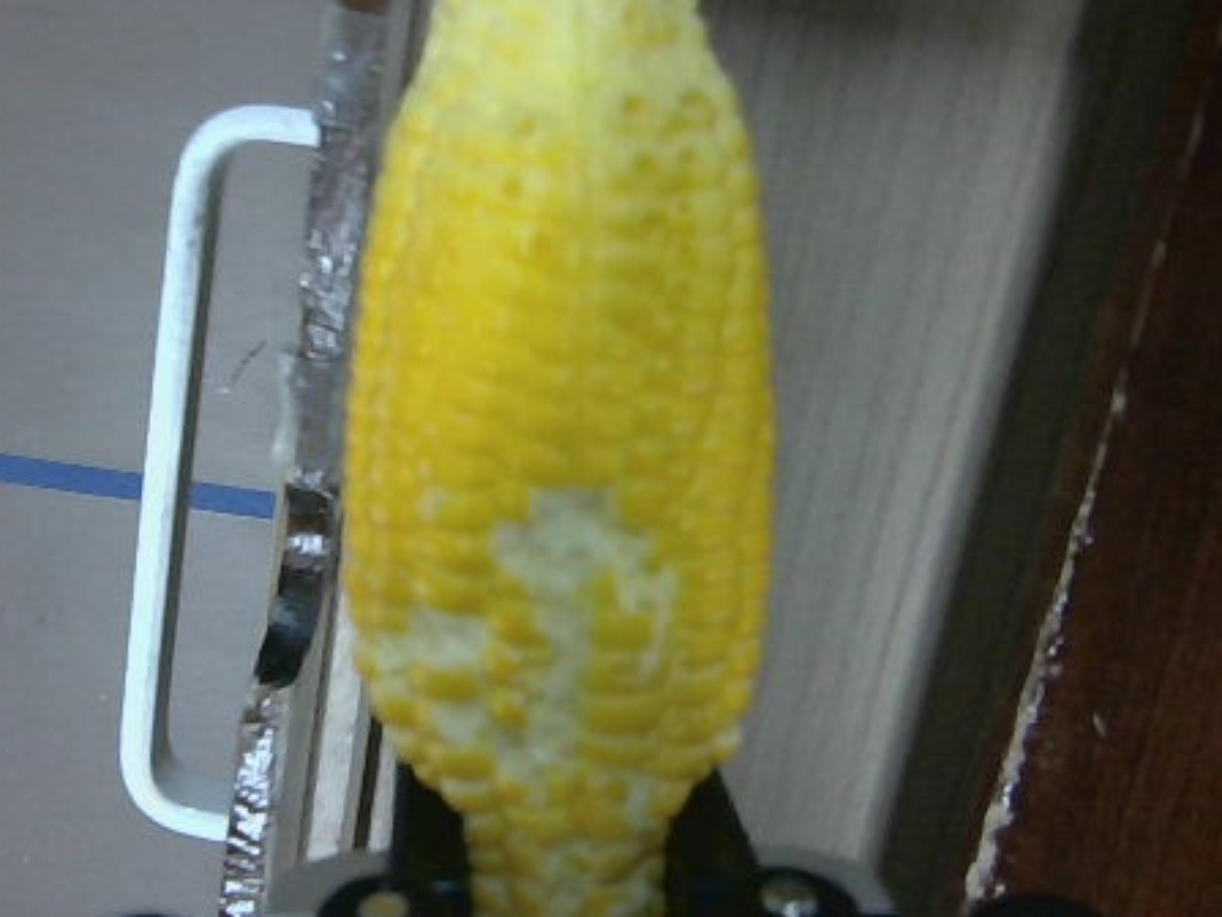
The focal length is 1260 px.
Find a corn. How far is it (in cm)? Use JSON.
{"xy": [552, 476], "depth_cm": 11.9}
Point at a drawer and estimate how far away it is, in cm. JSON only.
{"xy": [906, 364], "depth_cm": 25.5}
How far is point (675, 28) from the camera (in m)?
0.120
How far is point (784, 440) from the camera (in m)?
0.261
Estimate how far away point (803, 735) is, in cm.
27.3
